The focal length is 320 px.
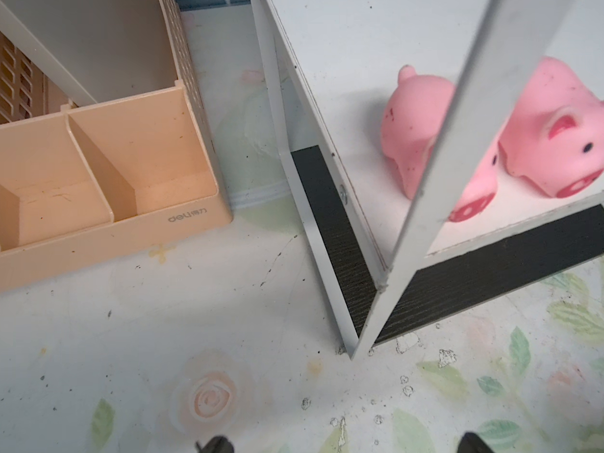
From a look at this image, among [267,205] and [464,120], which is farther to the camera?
[267,205]

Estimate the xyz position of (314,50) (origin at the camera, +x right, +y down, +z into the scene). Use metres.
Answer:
(0.007, -0.073, 0.152)

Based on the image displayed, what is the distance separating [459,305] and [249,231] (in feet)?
0.647

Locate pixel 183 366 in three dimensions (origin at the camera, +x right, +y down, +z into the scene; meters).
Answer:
(-0.091, 0.104, 0.260)

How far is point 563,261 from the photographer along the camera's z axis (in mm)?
264

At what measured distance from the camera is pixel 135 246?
0.296m

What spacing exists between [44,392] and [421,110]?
318mm

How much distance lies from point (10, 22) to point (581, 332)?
1.481 ft

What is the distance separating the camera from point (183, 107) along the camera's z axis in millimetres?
271

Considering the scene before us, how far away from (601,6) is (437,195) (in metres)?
0.184

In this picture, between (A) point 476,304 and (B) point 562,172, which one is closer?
(B) point 562,172

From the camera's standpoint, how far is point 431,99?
0.325 feet

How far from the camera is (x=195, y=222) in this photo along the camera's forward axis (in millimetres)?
294

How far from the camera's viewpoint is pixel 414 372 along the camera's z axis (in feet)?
0.794

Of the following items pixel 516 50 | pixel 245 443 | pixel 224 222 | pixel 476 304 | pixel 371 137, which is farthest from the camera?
pixel 224 222

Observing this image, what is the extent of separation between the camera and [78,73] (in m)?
0.253

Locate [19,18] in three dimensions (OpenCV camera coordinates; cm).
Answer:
(-15.9, -11.0, 22.0)

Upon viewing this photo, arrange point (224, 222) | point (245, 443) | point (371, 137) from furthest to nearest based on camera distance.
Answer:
point (224, 222) > point (245, 443) > point (371, 137)

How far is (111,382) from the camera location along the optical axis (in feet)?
0.852

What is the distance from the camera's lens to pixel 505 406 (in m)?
0.225

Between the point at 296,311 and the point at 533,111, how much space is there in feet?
0.711

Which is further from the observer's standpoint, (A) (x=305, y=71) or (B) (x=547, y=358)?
(B) (x=547, y=358)

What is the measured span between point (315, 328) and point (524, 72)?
0.804 ft
